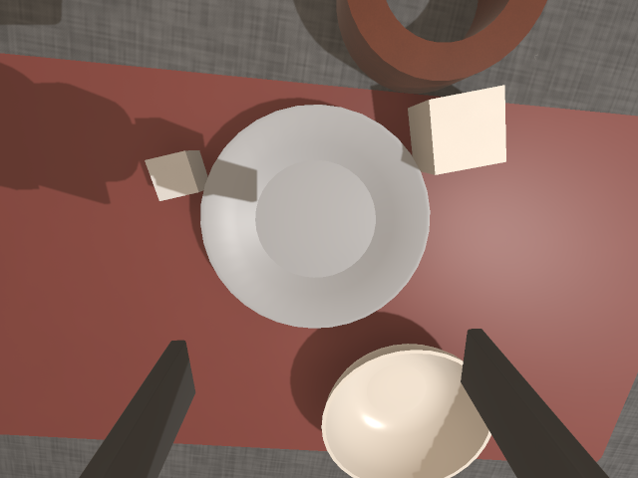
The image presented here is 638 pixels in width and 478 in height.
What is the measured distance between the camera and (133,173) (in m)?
0.24

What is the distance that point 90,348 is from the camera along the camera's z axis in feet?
0.93

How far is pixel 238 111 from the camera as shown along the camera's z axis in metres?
0.23

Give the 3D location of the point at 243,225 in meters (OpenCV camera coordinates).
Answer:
(-0.058, -0.010, 0.248)

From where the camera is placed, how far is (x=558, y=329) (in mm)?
288

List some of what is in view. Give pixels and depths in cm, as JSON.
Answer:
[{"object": "block", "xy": [459, 130], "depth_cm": 19.7}, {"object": "bowl", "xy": [403, 415], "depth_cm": 30.6}, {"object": "cube", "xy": [177, 174], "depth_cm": 21.7}, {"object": "plate", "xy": [315, 216], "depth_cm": 25.1}]

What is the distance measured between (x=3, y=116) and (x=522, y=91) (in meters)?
0.37

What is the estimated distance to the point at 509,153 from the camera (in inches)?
9.64

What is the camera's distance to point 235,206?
9.49 inches

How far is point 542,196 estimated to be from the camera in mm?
254

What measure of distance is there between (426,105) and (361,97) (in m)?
0.05

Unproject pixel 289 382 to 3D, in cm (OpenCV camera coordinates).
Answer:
(-2.7, 13.3, 29.9)

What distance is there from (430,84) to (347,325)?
195mm

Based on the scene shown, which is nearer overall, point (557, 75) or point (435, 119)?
point (435, 119)

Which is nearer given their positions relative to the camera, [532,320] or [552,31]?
[552,31]

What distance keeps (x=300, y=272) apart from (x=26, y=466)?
0.34 meters

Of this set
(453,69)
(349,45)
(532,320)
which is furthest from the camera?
(532,320)

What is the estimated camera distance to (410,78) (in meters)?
0.19
